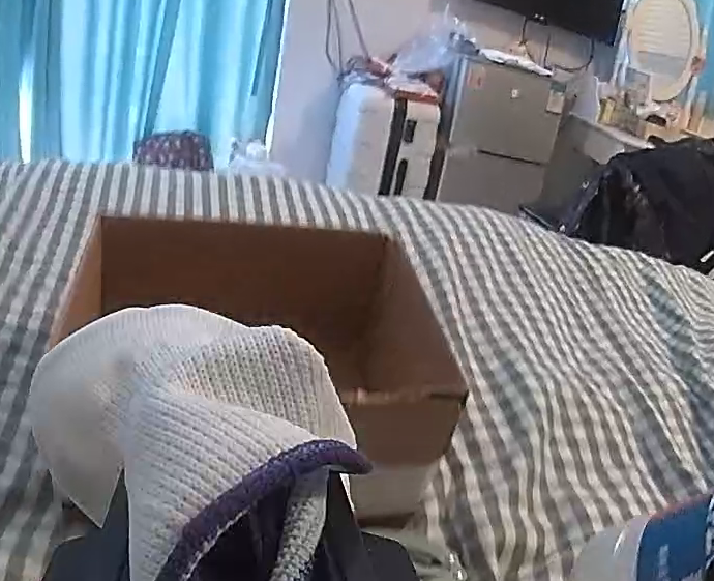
Query: What's the depth to pixel (x=189, y=294)? Round it.
Result: 0.5 m.
Query: What's the depth to pixel (x=384, y=122)? Round it.
Result: 1.9 m.
Query: What's the depth to pixel (x=110, y=139)? Round it.
Result: 2.3 m.
Query: What's the depth to pixel (x=435, y=62)? Round it.
Result: 2.0 m.
Query: What's the depth to pixel (x=575, y=405)? Round it.
Result: 0.5 m.
Query: What's the depth to pixel (x=280, y=477)? Round it.
Result: 0.1 m.
Query: Tell me the distance between the camera and pixel (x=302, y=93). Round it.
Result: 2.3 m.
Query: Work out how far pixel (x=110, y=139) is from pixel (x=302, y=93). Round it.
Result: 0.8 m.
